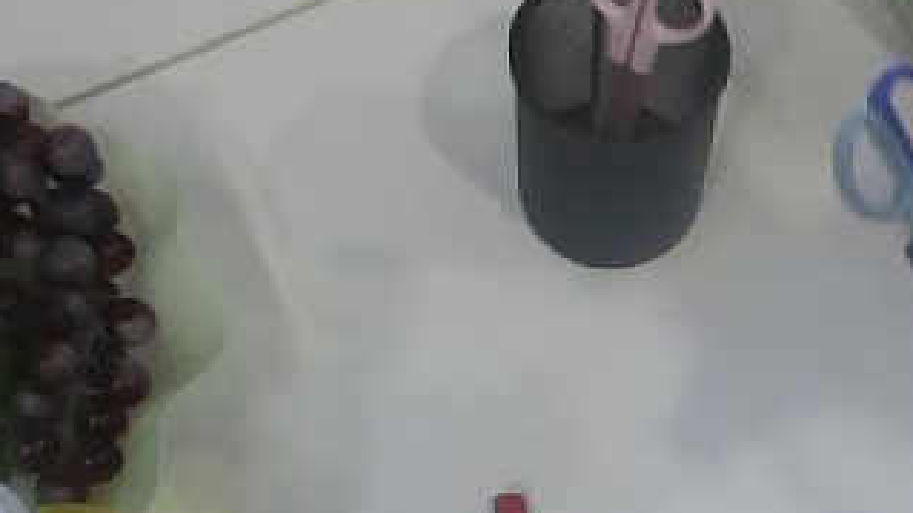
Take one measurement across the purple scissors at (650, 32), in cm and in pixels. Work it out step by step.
Actual size ≈ 4.2 cm
Edge pixels: (604, 37), (707, 26)
Size in the image = sqrt((707 - 604)^2 + (37 - 26)^2) = 104 px
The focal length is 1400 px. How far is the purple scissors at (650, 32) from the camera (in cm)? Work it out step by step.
Distance = focal length * actual size / size in the image = 1400 * 4.2 / 104 = 56.5 cm
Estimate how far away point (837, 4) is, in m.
0.666
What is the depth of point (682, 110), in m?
0.516
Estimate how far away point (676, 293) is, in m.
0.598
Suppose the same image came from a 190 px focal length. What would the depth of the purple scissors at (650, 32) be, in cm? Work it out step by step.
Distance = focal length * actual size / size in the image = 190 * 4.2 / 104 = 7.7 cm
